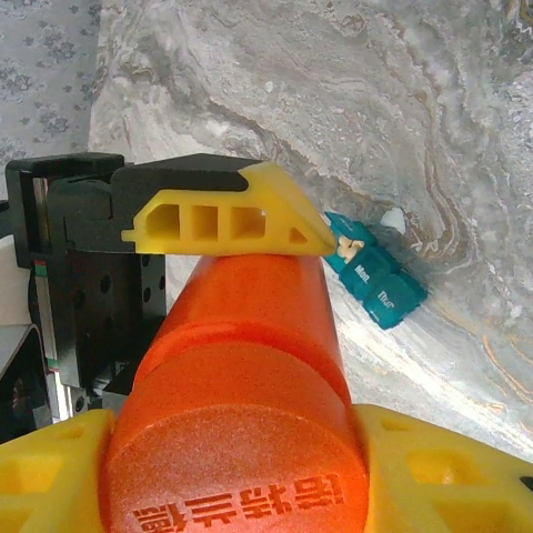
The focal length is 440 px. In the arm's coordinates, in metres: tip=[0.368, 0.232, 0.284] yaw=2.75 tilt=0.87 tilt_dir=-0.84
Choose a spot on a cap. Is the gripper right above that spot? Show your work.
Cap: pixel (234, 472)
Spot straight below the gripper: (229, 431)
Offset right in the image ≈ 0.016 m
Offset up in the image ≈ 0.002 m
Image right, in the arm's axes = (cos(yaw), sin(yaw)) = (cos(2.75), sin(2.75)) = (-0.924, 0.382)
Image up, in the arm's axes = (-sin(yaw), cos(yaw)) = (-0.382, -0.924)
Move = offset right * image right + offset up * image up = 0.016 * (-0.924, 0.382) + 0.002 * (-0.382, -0.924) = (-0.016, 0.004) m
Goal = tip + move = (0.368, 0.232) + (-0.016, 0.004) = (0.352, 0.236) m
Length of the move = sqrt((-0.016)^2 + 0.004^2) = 0.016 m
Lined up (within 0.02 m)? 0.016 < 0.02, so yes
